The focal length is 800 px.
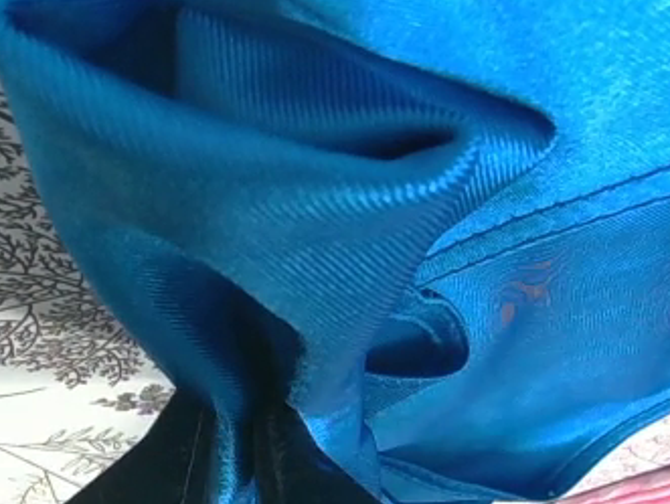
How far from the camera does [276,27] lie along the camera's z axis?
8.3cm

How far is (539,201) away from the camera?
128mm

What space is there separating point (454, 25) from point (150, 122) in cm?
3.4

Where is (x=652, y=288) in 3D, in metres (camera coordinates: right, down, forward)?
(0.065, 0.008, 0.171)

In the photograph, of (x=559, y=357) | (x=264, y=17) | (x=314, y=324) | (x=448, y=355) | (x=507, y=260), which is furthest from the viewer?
(x=559, y=357)

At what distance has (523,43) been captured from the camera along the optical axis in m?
0.094

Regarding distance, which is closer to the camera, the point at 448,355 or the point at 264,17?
the point at 264,17

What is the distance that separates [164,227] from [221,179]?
11 millimetres

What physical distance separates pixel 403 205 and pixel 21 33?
4.4 cm

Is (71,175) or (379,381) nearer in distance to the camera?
(71,175)

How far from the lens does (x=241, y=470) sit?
0.132m

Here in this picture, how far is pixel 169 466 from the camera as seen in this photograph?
0.309 ft

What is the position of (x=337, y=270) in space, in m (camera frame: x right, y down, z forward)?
(0.000, 0.002, 0.099)

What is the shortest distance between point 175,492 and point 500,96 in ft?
0.204

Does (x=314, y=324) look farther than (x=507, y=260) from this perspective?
No

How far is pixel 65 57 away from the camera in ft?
0.247

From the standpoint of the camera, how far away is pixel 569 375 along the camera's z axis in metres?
0.203

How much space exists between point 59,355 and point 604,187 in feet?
0.310

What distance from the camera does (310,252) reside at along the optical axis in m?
0.095

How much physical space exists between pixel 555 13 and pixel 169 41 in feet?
0.137

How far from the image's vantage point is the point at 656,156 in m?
0.129

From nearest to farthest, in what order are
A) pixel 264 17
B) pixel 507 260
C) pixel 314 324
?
pixel 264 17 → pixel 314 324 → pixel 507 260

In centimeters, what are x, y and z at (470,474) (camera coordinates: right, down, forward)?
(4.1, 6.9, 24.8)
